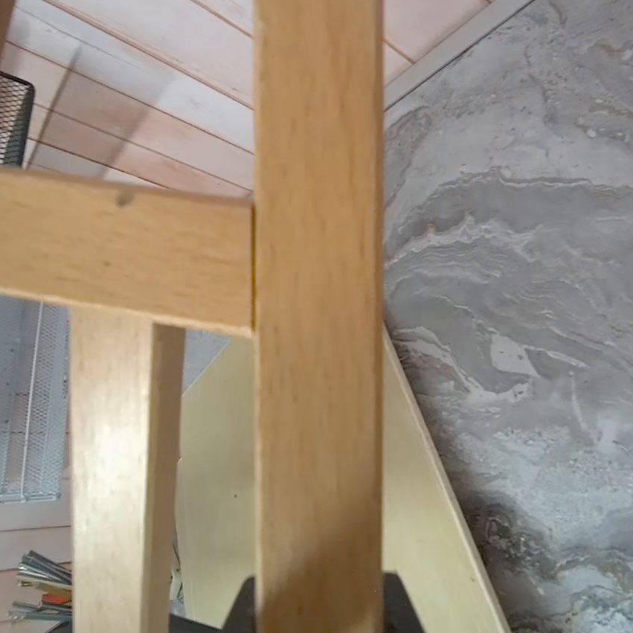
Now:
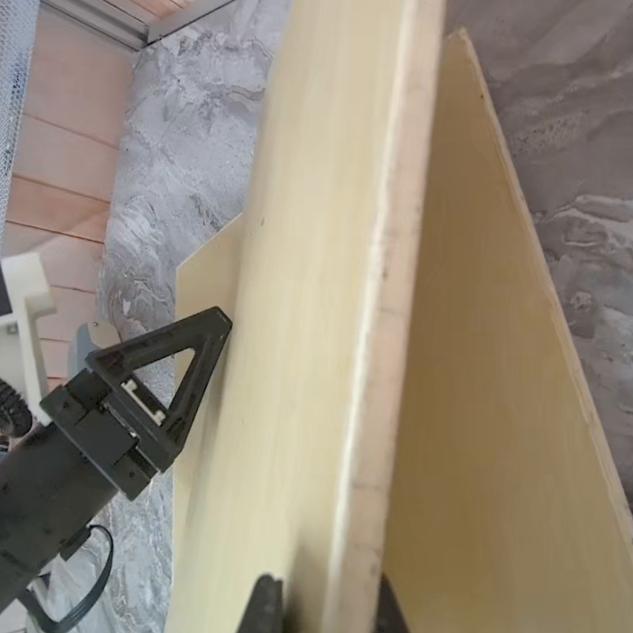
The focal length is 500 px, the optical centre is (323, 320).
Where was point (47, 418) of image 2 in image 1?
moved
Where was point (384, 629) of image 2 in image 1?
on the gripper
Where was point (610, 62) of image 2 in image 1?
[395, 253]
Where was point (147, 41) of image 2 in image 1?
hidden
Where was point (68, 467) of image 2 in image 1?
moved
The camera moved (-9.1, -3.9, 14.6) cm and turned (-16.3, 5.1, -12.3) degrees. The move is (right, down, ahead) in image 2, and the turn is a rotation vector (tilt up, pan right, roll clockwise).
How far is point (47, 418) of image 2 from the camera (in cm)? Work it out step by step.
Match in image 1: it moved, so can't triangulate
Depth ≈ 26.3 cm
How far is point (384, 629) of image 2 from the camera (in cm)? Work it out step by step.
Match in image 1: it moves with the camera, so can't triangulate
Depth ≈ 7.5 cm
